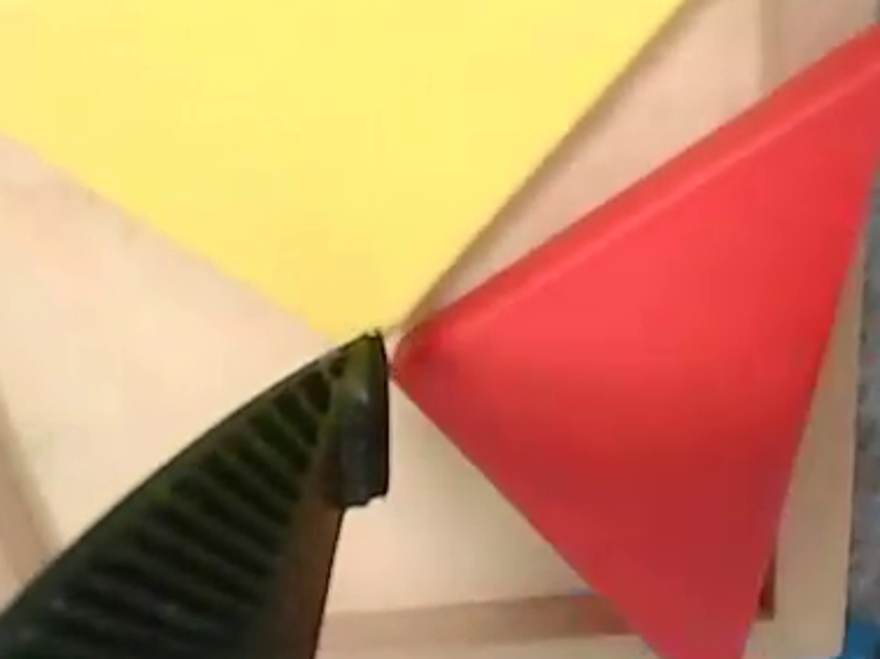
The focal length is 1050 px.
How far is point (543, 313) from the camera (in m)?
0.126
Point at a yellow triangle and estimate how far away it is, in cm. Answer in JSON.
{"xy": [320, 105], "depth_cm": 12.0}
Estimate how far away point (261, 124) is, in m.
0.121
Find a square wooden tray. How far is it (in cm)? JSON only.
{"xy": [33, 345], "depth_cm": 14.2}
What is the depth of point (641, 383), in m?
0.129
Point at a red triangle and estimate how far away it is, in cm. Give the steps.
Location: (625, 378)
Opposite edges: (494, 278), (817, 368)
Apparent span = sqrt((817 - 494)**2 + (368 - 278)**2) = 335 px
Actual span ~ 4.0 cm
Distance = focal length * actual span / apparent span = 1050 * 4.0 / 335 = 12.5 cm
